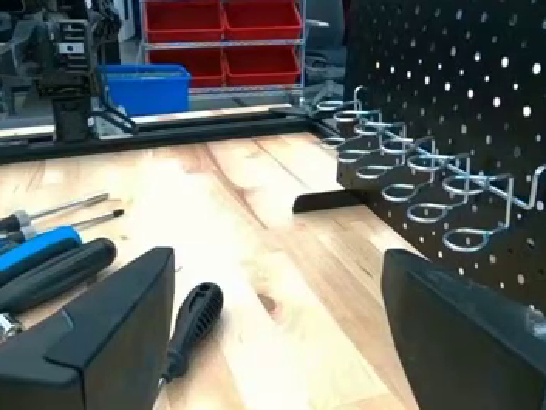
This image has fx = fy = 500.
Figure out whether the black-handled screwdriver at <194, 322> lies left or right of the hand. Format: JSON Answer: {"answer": "left"}
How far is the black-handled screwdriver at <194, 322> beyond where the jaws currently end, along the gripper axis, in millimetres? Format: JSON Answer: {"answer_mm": 187}
